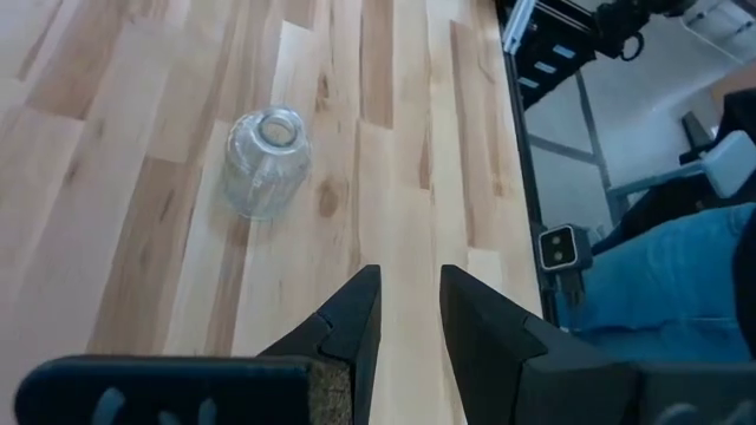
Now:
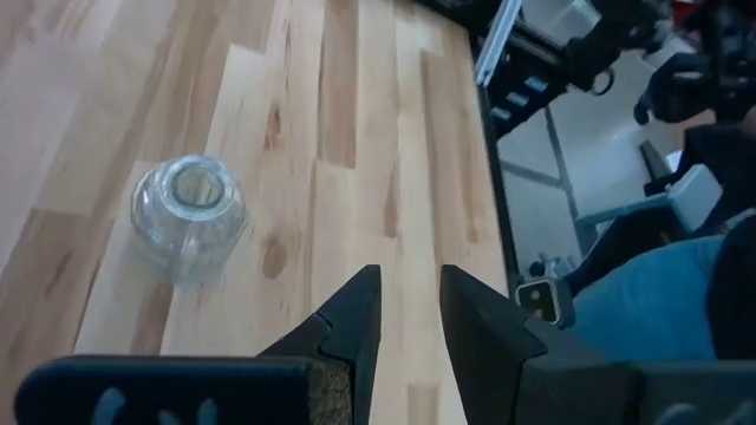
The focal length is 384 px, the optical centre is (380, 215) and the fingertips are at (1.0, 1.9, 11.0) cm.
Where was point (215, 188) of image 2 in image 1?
[290, 131]
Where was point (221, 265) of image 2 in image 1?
[286, 204]
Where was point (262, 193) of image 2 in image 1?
[316, 148]
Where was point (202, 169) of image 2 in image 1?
[281, 115]
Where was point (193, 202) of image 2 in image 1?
[274, 141]
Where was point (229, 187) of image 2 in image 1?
[300, 130]
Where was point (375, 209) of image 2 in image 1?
[410, 165]
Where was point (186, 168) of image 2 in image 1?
[269, 113]
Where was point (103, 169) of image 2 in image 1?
[192, 126]
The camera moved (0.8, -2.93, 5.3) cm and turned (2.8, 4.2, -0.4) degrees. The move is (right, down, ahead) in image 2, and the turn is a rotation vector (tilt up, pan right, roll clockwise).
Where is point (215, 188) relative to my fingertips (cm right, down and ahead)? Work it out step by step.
Same point in image 1: (290, 131)
Lens distortion: small
Without the rotation = (290, 131) rotated by (-2.8, -4.2, 0.4) degrees = (261, 148)
Shift in x = 261 - 215 = 46 px
Pixels from centre = 261 - 380 = -119 px
Depth = (focal length * move right - pixels from centre * move ahead) / shift = (384 * 0.8 - (-119) * 5.3) / 46 = (307.2 - (-630.7)) / 46 = 937.9 / 46 = 20.4 cm
Right of the camera = (x - centre x) * depth / focal length = (215 - 380) * 20.4 / 384 = -8.8 cm
Down from the camera = (y - centre y) * depth / focal length = (188 - 215) * 20.4 / 384 = -1.4 cm
Offset = (right, down, depth) - fingertips = (-8.8, -1.4, 20.4) - (1.0, 1.9, 11.0) = (-9.8, -3.3, 9.4) cm
Would closing now pinch that exact spot? no
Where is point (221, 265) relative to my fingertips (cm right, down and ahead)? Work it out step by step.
Same point in image 1: (286, 204)
Lens distortion: small
Without the rotation = (286, 204) rotated by (-2.8, -4.2, 0.4) degrees = (256, 222)
Shift in y = 222 - 265 = -43 px
Pixels from centre = 222 - 215 = 7 px
Depth = (focal length * move down - pixels from centre * move ahead) / shift = (384 * (-2.93) - 7 * 5.3) / (-43) = (-1125.12 - 37.1) / (-43) = -1162.22 / (-43) = 27.0 cm
Right of the camera = (x - centre x) * depth / focal length = (221 - 380) * 27.0 / 384 = -11.2 cm
Down from the camera = (y - centre y) * depth / focal length = (265 - 215) * 27.0 / 384 = 3.5 cm
Offset = (right, down, depth) - fingertips = (-11.2, 3.5, 27.0) - (1.0, 1.9, 11.0) = (-12.2, 1.6, 16.0) cm
Would closing now pinch that exact spot? no
